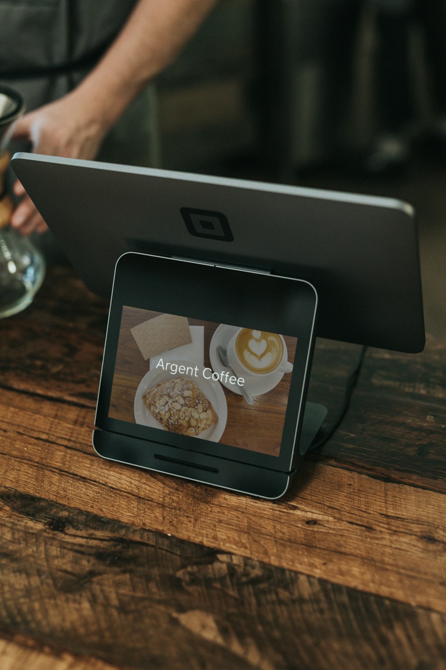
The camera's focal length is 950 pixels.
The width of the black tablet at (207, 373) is 7.7 inches.
